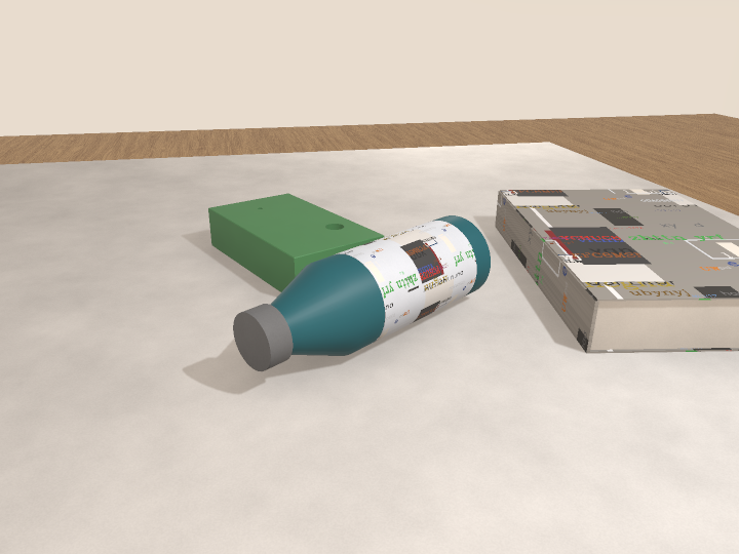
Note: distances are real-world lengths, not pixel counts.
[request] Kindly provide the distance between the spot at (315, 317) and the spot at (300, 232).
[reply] about 13.6 cm
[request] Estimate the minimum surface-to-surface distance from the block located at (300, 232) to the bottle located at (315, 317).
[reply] about 2.4 cm
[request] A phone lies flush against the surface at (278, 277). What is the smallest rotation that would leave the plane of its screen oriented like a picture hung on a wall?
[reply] about 0 degrees
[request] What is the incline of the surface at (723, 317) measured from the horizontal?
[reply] about 90 degrees
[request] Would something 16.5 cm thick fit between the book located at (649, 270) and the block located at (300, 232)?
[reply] no
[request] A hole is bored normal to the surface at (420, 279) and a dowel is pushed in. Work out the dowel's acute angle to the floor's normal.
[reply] about 66 degrees
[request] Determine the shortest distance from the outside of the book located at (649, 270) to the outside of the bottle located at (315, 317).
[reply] about 4.1 cm
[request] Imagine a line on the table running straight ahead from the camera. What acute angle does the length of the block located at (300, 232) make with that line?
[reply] about 38 degrees
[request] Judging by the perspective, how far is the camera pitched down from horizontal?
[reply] about 24 degrees
